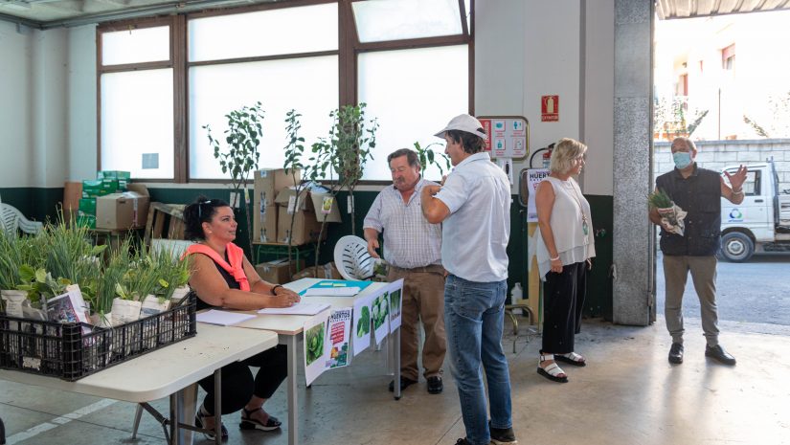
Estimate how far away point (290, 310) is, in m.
2.928
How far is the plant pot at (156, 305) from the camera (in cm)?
226.4
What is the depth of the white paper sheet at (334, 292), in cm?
345.7
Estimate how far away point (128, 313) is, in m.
2.148
